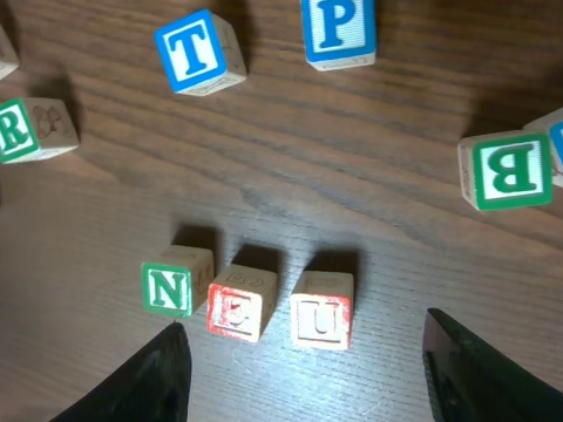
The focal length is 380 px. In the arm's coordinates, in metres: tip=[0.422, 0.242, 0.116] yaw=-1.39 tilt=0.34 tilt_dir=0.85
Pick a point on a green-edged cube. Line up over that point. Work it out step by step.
Green-edged cube: at (503, 158)
Spot straight below the gripper: (342, 237)
Offset right in the image ≈ 0.069 m
Offset up in the image ≈ 0.045 m
Image right, in the arm's axes = (cos(yaw), sin(yaw)) = (cos(-1.39), sin(-1.39)) = (0.180, -0.984)
Image up, in the arm's axes = (-sin(yaw), cos(yaw)) = (0.984, 0.180)
Move = offset right · image right + offset up · image up = 0.069 · (0.180, -0.984) + 0.045 · (0.984, 0.180) = (0.057, -0.060) m
Goal = tip + move = (0.422, 0.242) + (0.057, -0.060) = (0.479, 0.182) m
Distance to move = √(0.057² + (-0.060)²) = 0.083 m
Lined up before the move (within 0.02 m)? 0.083 ≥ 0.02, so no
